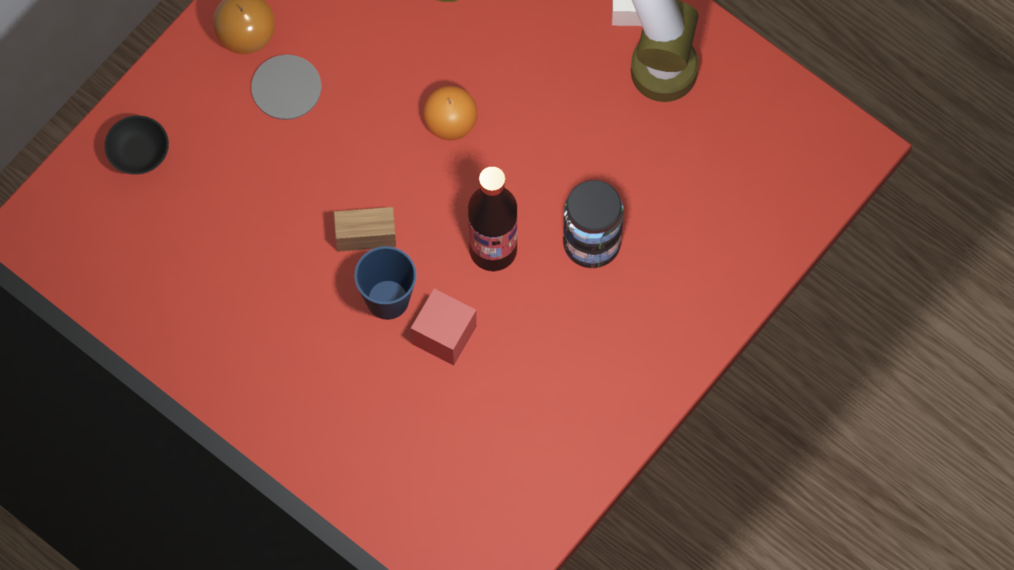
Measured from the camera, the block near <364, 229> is 4.43 m away.
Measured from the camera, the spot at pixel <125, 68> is 5.28 m away.
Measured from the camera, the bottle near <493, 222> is 4.31 m away.
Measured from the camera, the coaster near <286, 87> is 4.54 m away.
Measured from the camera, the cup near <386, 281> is 4.45 m away.
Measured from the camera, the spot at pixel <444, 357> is 4.40 m away.
